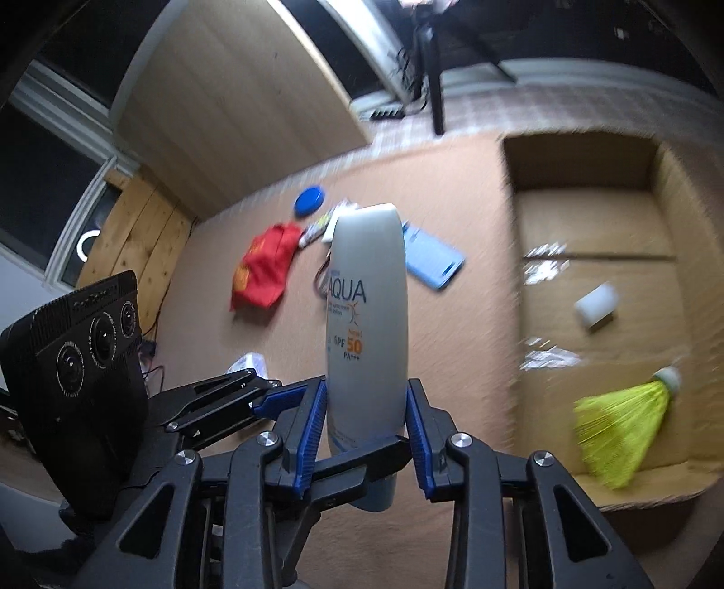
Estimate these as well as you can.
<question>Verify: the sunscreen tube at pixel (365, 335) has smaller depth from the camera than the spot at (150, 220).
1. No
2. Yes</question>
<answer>2. Yes</answer>
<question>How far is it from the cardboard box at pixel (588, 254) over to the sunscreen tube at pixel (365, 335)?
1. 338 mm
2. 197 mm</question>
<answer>2. 197 mm</answer>
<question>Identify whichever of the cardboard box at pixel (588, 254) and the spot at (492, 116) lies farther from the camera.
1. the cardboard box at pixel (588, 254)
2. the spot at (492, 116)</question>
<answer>2. the spot at (492, 116)</answer>
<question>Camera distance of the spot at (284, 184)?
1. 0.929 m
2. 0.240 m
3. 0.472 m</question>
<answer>3. 0.472 m</answer>
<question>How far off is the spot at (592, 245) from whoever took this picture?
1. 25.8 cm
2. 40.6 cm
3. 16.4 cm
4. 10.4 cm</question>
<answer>3. 16.4 cm</answer>
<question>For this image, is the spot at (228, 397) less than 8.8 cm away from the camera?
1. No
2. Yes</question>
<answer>1. No</answer>
